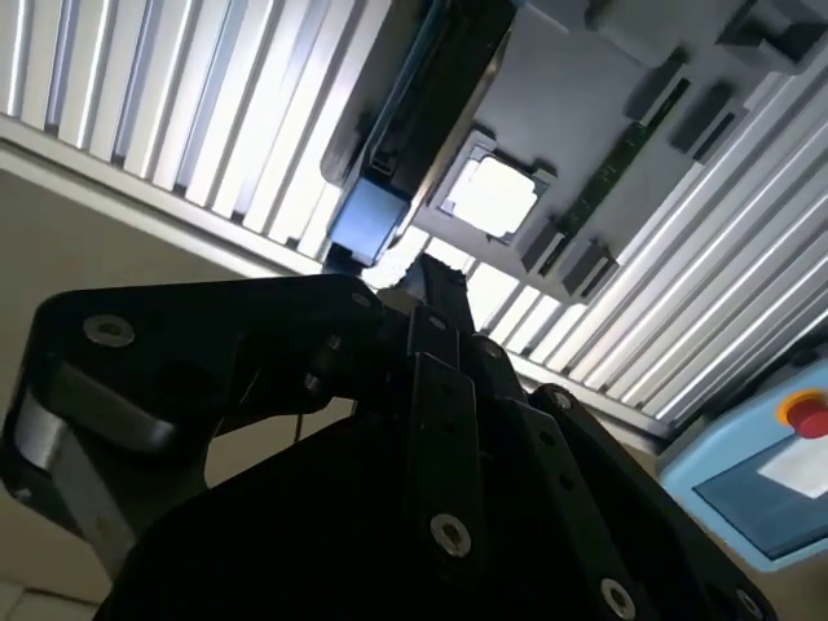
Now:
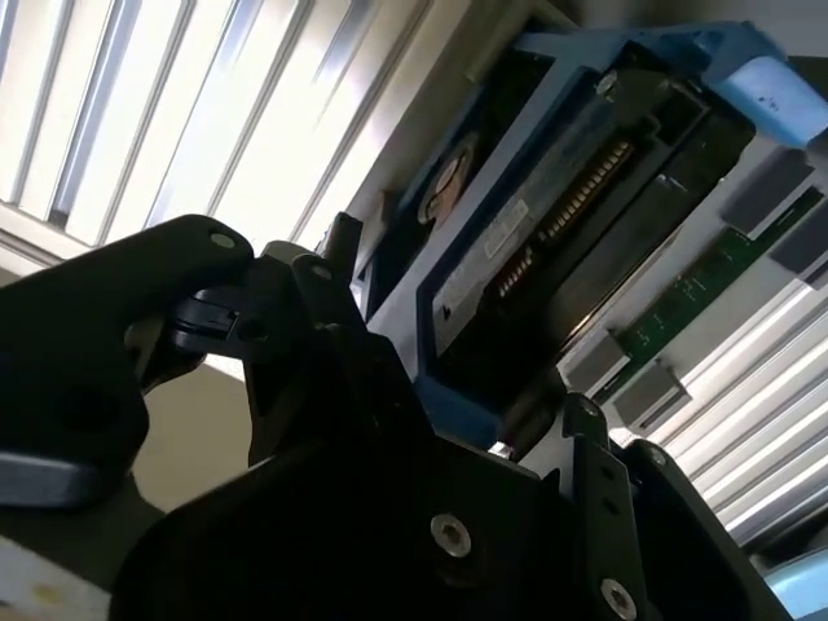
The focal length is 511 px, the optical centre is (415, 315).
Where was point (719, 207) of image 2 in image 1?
[623, 107]
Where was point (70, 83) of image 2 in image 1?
[120, 53]
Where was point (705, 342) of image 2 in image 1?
[632, 222]
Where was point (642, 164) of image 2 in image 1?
[457, 32]
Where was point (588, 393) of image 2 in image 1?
[533, 271]
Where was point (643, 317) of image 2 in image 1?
[575, 204]
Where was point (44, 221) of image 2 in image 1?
[107, 164]
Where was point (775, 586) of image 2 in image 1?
[717, 434]
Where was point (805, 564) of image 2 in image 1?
[740, 412]
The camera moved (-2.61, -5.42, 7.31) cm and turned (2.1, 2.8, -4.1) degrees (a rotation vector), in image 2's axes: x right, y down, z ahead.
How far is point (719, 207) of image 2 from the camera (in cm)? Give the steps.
Same point in image 1: (623, 107)
Lens distortion: small
With the camera's turn undone = (623, 107) rotated by (-2.1, -2.8, 4.1) degrees = (605, 146)
Parallax in x = 605 - 719 = -114 px
Pixels from centre = 605 - 415 = 190 px
Depth = (focal length * move right - pixels from centre * move ahead) / parallax = (511 * (-2.61) - 190 * 7.31) / (-114) = (-1333.71 - 1388.9) / (-114) = -2722.61 / (-114) = 23.9 cm
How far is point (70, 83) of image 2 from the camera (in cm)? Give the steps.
Same point in image 1: (120, 53)
Lens distortion: small
With the camera's turn undone = (120, 53) rotated by (-2.1, -2.8, 4.1) degrees = (111, 48)
Parallax in x = 111 - 70 = 41 px
Pixels from centre = 111 - 415 = -304 px
Depth = (focal length * move right - pixels from centre * move ahead) / parallax = (511 * (-2.61) - (-304) * 7.31) / 41 = (-1333.71 - (-2222.24)) / 41 = 888.53 / 41 = 21.7 cm
